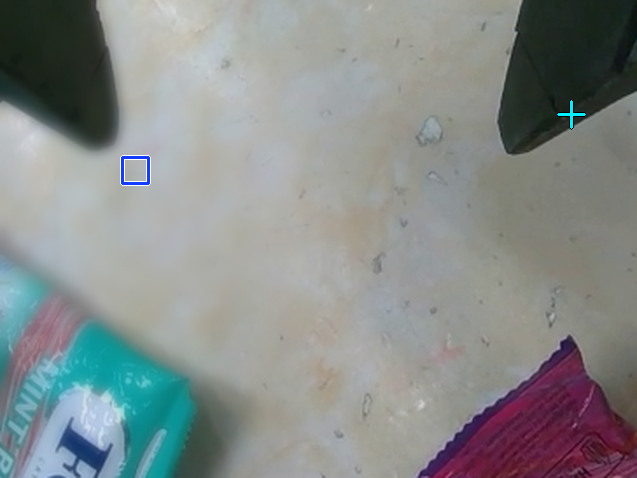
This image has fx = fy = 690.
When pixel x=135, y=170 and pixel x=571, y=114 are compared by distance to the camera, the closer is pixel x=571, y=114.
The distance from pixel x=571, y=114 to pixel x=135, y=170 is 19.2 centimetres.
